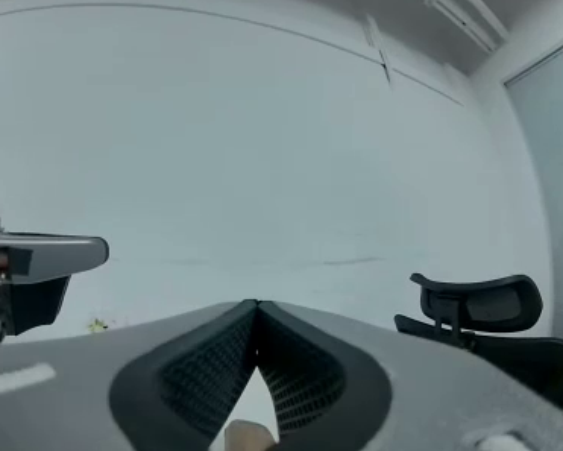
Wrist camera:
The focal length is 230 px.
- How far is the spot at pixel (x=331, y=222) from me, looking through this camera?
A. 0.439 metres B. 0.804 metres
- B
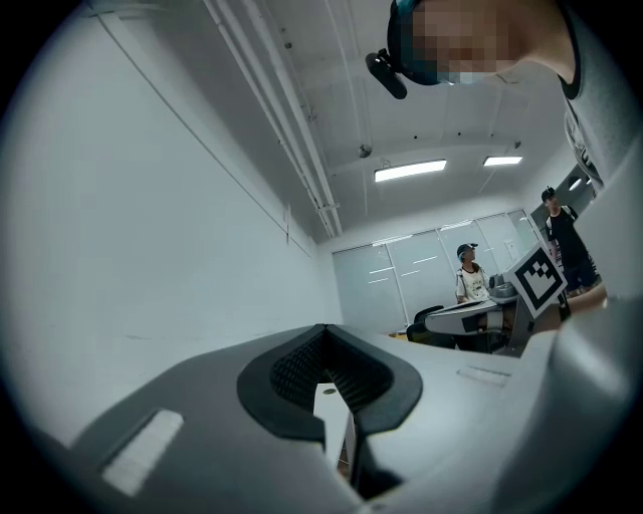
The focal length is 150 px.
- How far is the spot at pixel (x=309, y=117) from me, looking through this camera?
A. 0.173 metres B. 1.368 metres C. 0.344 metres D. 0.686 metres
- B
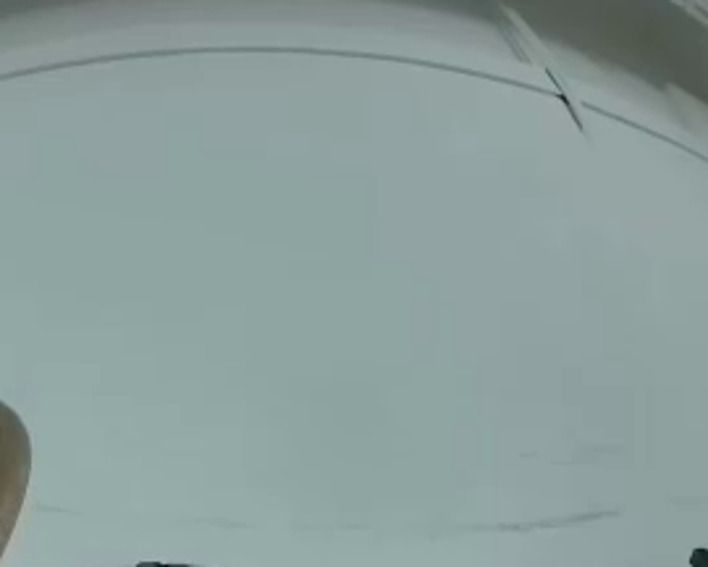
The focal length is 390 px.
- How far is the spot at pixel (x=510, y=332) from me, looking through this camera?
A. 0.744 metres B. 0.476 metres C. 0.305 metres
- A
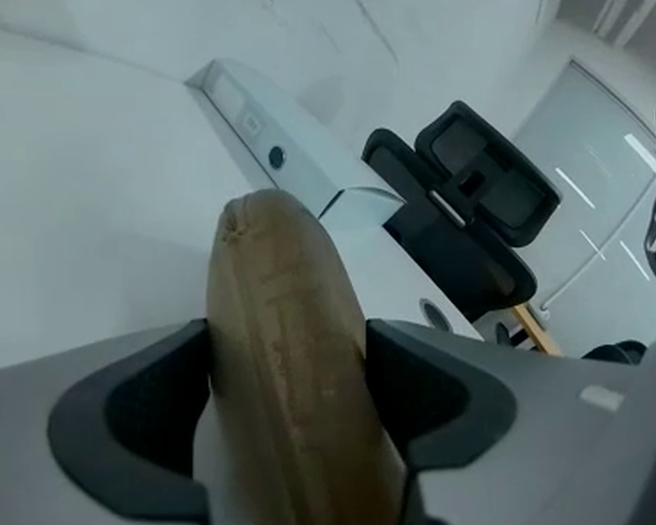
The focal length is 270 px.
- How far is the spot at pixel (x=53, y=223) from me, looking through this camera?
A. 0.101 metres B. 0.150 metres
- A
